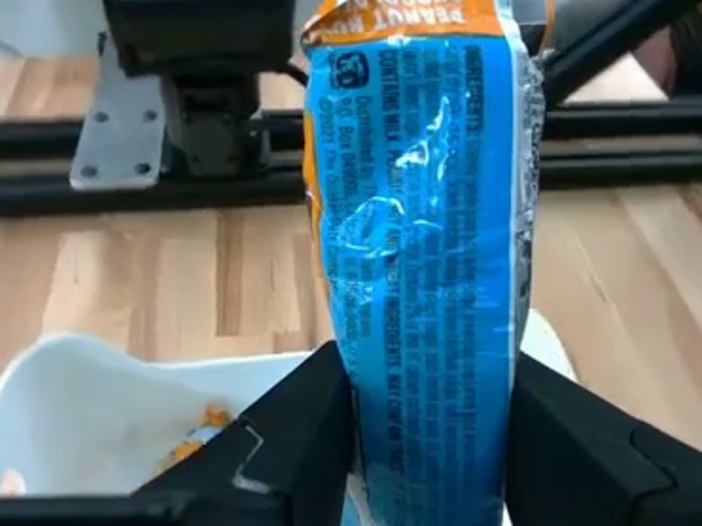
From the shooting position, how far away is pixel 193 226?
36.7 cm

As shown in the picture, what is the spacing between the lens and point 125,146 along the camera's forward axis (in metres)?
0.374

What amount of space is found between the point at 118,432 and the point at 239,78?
7.36 inches

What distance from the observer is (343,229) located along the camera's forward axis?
0.083 meters

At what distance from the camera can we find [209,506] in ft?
0.121

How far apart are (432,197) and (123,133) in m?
0.345

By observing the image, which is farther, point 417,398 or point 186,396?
point 186,396

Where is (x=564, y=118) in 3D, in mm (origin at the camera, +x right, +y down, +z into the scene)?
(153, -103, 433)

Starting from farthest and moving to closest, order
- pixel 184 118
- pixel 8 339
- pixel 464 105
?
1. pixel 184 118
2. pixel 8 339
3. pixel 464 105

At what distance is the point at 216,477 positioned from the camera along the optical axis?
0.200 ft

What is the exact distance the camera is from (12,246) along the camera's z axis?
0.346 metres

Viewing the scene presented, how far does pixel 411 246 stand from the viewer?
8.1cm

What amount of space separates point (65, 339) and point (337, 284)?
166mm

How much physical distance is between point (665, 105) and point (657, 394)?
249 mm

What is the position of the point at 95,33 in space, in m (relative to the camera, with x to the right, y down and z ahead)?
(-0.901, -0.811, 2.163)

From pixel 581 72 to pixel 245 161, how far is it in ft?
0.661

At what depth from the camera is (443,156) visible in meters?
0.078

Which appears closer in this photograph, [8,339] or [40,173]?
[8,339]

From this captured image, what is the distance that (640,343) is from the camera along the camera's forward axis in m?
0.326

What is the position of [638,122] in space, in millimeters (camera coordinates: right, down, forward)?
(210, -103, 441)

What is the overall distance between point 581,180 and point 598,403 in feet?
1.174

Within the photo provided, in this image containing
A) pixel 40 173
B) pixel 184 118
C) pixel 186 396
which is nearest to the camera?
pixel 186 396

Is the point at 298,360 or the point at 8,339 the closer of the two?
the point at 298,360
